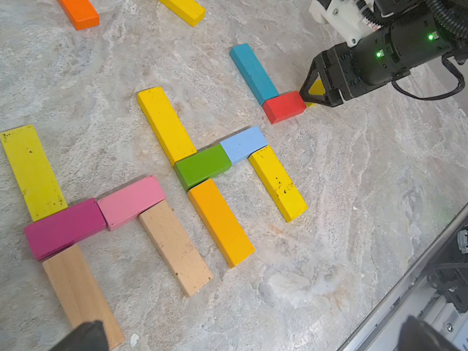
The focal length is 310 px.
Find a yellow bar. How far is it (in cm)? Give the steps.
Location: (21, 143)
Endpoints: (14, 128), (51, 214)
Apparent size = √((51 − 14)² + (214 − 128)²) = 94 px
Actual size ≈ 8.6 cm
Depth = focal length × actual size / apparent size = 310 × 8.6 / 94 = 28.4 cm
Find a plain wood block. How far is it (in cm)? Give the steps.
Location: (159, 222)
Endpoints: (151, 207), (200, 288)
Apparent size = √((200 − 151)² + (288 − 207)²) = 95 px
Actual size ≈ 8.8 cm
Depth = focal length × actual size / apparent size = 310 × 8.8 / 95 = 28.7 cm
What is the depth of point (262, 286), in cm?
33.5
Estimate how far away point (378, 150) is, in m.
0.491
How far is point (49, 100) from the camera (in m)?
0.328
